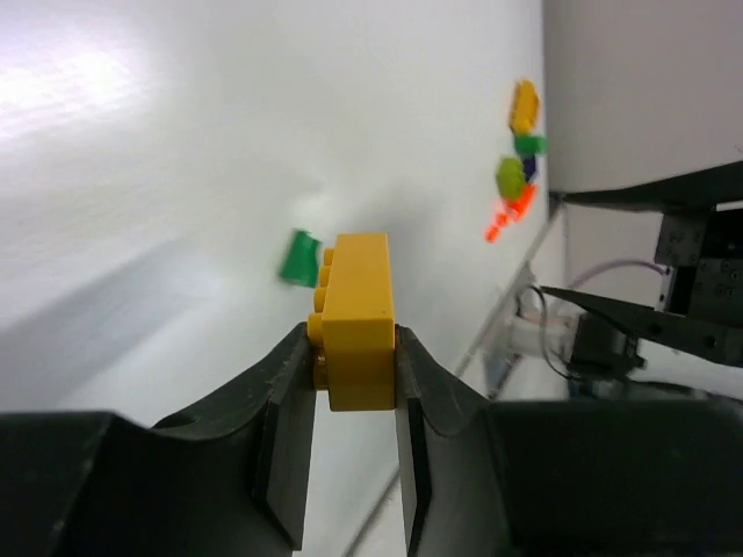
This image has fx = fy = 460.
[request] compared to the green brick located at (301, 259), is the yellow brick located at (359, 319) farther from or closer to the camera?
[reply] Closer
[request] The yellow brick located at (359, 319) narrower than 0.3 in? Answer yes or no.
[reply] No
